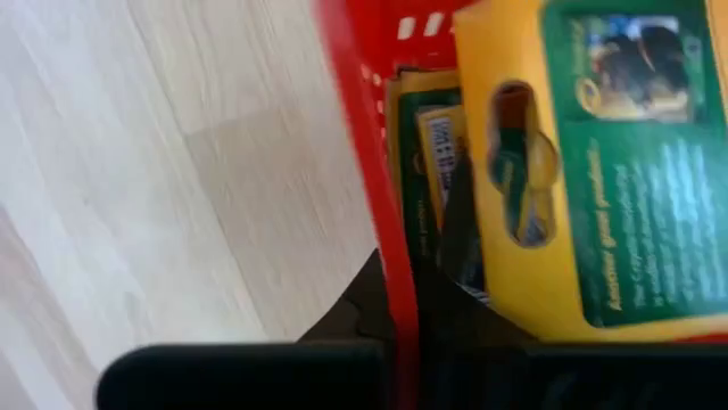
From the camera's point of view, is pixel (x=345, y=318) or pixel (x=127, y=264) farther away? Answer: pixel (x=127, y=264)
Say how far pixel (x=113, y=58) is from pixel (x=66, y=162). Answer: 0.048 m
Camera-to-pixel (x=555, y=62) range? Answer: 0.079 m
I'd like the distance from the camera to pixel (x=208, y=56). Answer: 0.127 m
Quick one: pixel (x=315, y=64) nearer the lens than pixel (x=66, y=162)? Return a boolean. Answer: true
the depth at pixel (x=113, y=58)? Answer: 0.132 m
